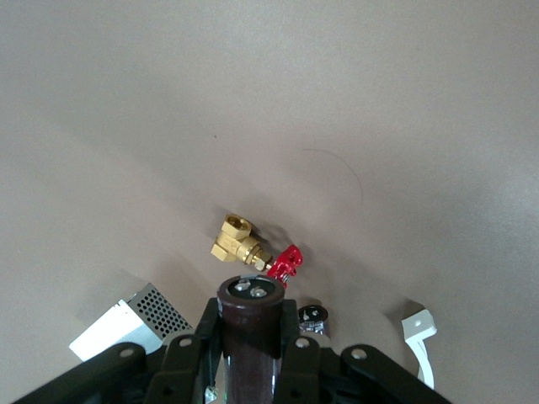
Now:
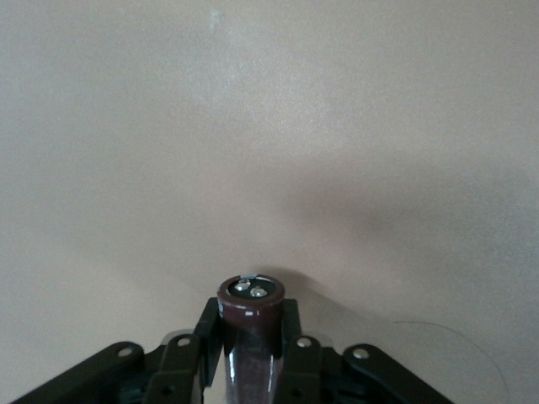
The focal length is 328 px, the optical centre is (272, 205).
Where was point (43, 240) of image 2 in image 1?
[58, 74]
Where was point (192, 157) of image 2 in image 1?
[180, 19]
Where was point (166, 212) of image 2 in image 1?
[157, 59]
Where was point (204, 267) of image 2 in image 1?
[181, 103]
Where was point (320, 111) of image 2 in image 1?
out of view
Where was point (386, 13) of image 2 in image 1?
out of view
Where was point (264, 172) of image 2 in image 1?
[229, 35]
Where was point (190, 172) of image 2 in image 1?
[178, 30]
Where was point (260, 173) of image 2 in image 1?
[227, 36]
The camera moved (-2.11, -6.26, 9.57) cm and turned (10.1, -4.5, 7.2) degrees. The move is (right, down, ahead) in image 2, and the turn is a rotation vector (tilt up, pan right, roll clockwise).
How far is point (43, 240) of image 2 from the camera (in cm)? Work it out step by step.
Same point in image 1: (58, 74)
Lens distortion: small
Corrected for the turn = (58, 74) rotated by (-10.1, 4.5, -7.2) degrees = (92, 165)
Shift in y = 165 - 240 = -75 px
Pixels from centre = 165 - 205 = -40 px
Depth = (focal length · move down - pixels from centre · move ahead) / shift = (328 · (-6.26) - (-40) · 9.57) / (-75) = (-2053.28 - (-382.8)) / (-75) = -1670.48 / (-75) = 22.3 cm
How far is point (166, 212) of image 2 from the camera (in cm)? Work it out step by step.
Same point in image 1: (157, 59)
Lens distortion: small
Corrected for the turn = (157, 59) rotated by (-10.1, 4.5, -7.2) degrees = (178, 139)
Shift in y = 139 - 212 = -73 px
Pixels from centre = 139 - 205 = -66 px
Depth = (focal length · move down - pixels from centre · move ahead) / shift = (328 · (-6.26) - (-66) · 9.57) / (-73) = (-2053.28 - (-631.62)) / (-73) = -1421.66 / (-73) = 19.5 cm
